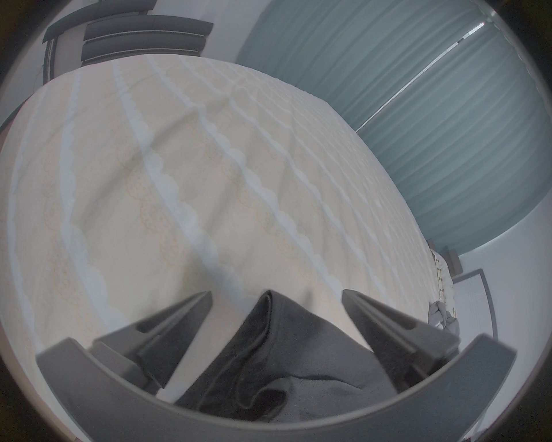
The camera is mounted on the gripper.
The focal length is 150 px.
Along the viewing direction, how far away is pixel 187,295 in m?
about 0.079 m
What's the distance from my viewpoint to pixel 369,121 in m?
about 0.957 m
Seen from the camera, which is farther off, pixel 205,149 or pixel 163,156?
pixel 205,149
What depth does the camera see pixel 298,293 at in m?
about 0.121 m
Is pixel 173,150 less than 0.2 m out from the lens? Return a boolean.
true
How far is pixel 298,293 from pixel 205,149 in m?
about 0.160 m
